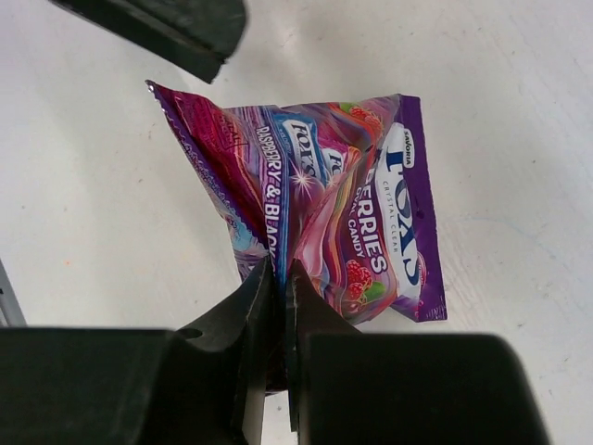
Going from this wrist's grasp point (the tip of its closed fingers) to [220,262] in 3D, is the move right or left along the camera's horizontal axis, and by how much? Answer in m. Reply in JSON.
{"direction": "left", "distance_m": 0.046}

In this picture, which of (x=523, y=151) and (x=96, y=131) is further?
(x=96, y=131)

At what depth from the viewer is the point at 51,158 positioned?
276 millimetres

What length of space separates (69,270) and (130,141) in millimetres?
107

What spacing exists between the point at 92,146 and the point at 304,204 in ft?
0.702

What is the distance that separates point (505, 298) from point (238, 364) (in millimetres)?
196

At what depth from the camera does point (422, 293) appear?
0.686 feet

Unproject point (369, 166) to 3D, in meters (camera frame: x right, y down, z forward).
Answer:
(0.033, -0.028, 0.165)

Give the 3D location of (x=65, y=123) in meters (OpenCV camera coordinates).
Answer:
(-0.177, -0.080, 0.274)

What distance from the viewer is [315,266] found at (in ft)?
0.462

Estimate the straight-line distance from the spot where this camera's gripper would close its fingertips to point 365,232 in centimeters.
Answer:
4.3

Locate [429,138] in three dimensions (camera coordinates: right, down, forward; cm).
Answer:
(8.3, -5.6, 22.6)

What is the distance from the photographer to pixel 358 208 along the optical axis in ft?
0.531

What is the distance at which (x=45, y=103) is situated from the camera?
0.278 m

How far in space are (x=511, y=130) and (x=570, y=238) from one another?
2.84 inches

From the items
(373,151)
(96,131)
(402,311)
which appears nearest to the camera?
(373,151)

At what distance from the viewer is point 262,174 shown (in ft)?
0.414

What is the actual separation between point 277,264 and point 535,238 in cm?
17.3

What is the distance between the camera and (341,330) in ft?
0.256

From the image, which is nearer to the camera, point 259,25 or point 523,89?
point 523,89

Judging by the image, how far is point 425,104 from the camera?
0.227 m

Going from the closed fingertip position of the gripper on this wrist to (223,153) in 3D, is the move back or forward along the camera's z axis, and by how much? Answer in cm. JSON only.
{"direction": "back", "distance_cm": 2.5}

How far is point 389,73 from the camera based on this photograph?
232 mm

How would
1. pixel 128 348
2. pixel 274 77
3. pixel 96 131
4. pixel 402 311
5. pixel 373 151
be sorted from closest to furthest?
pixel 128 348 < pixel 373 151 < pixel 402 311 < pixel 274 77 < pixel 96 131

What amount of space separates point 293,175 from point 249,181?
0.052 feet

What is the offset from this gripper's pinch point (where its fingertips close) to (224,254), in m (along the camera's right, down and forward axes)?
(-0.043, 0.001, 0.098)

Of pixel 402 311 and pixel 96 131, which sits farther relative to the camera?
pixel 96 131
